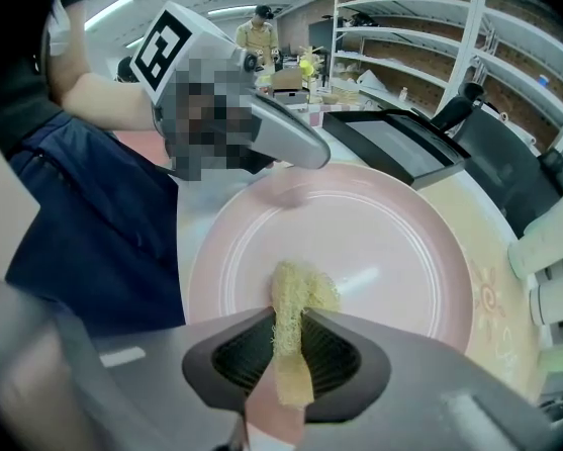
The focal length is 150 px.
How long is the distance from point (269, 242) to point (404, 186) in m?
0.16

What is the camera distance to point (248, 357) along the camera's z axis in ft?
0.21

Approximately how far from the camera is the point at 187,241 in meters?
0.16

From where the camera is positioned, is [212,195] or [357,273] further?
[212,195]

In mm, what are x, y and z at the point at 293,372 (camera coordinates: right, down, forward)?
(7, 101, 79)

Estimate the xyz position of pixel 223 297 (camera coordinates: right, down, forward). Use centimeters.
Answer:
(-4.8, 5.9, 11.5)

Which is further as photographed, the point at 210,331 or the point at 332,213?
the point at 332,213

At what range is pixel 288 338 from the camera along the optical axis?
0.09 meters

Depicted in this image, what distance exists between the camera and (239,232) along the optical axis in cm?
14.5

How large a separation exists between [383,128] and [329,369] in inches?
17.23

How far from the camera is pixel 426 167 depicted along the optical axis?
0.677 ft

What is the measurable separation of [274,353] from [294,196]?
0.15 m

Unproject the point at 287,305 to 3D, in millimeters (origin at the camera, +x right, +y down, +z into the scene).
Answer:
(4, 57, 100)

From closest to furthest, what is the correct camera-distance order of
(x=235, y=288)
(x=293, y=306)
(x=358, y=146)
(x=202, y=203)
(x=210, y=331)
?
(x=210, y=331), (x=293, y=306), (x=235, y=288), (x=202, y=203), (x=358, y=146)

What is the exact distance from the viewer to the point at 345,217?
0.16 metres

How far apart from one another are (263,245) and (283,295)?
0.06 m

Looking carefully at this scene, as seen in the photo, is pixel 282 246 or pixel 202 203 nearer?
pixel 282 246

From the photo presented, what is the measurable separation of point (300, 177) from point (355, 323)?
148 mm

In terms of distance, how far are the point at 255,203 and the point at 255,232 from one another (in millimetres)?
29

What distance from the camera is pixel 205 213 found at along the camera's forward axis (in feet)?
0.59

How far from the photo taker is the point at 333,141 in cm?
26.1

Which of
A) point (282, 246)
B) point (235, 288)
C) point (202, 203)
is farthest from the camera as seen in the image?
point (202, 203)

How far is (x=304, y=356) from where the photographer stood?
0.281ft
